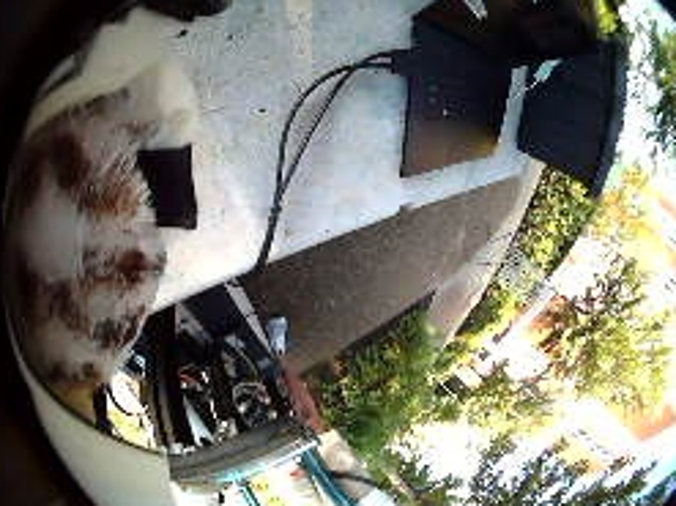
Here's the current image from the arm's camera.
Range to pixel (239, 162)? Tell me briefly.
From the viewpoint of this photo, pixel (239, 162) is 19.4 cm away.
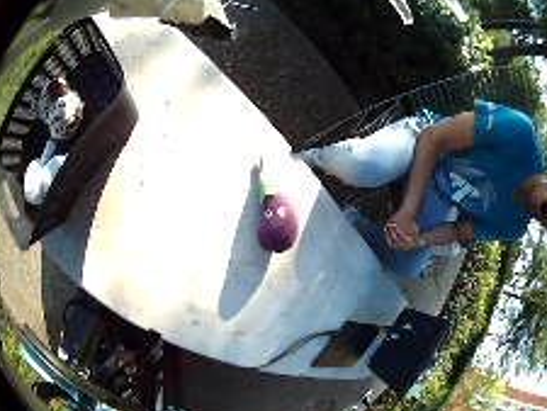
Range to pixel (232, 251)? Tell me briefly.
From the viewpoint of this photo, pixel (232, 251) is 41.5 cm away.
